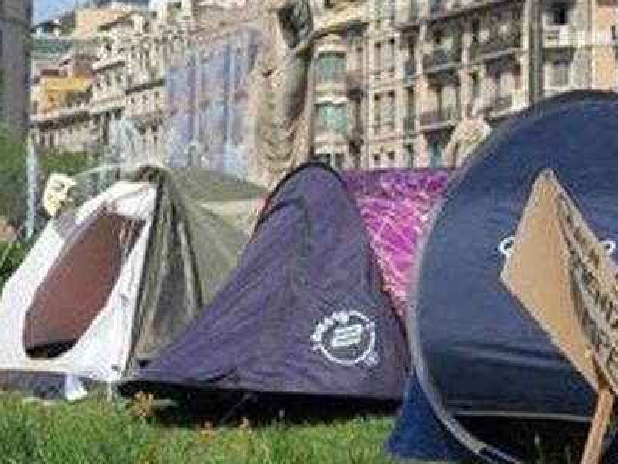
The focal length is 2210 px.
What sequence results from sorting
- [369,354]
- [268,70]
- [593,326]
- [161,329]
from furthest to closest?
[268,70]
[161,329]
[369,354]
[593,326]

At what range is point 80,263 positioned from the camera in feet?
55.1

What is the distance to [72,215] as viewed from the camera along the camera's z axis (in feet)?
56.8

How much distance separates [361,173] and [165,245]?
2182 mm

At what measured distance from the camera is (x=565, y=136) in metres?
10.6

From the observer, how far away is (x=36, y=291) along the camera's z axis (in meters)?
16.7

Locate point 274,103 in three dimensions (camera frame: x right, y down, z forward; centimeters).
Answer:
(-30, -114, 1958)

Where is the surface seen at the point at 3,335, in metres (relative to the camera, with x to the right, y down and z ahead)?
(-2.28, 0.77, 16.56)

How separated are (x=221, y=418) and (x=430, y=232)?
109 inches

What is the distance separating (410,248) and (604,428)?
22.8 feet

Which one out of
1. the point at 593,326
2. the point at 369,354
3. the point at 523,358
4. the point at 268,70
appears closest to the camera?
the point at 593,326

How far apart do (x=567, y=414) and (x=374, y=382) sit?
10.8 feet

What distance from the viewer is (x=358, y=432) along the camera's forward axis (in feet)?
38.0

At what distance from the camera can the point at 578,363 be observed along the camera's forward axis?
637cm

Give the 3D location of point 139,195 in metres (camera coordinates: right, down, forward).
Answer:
(-1.23, -0.27, 16.12)

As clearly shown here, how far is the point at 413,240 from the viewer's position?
43.6ft

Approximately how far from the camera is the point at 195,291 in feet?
50.9

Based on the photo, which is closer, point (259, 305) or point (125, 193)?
point (259, 305)

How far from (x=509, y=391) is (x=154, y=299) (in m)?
5.89

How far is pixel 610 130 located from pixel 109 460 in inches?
123

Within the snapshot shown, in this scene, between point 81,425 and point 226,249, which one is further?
point 226,249

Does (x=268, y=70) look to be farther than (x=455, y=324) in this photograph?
Yes

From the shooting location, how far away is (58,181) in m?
18.1
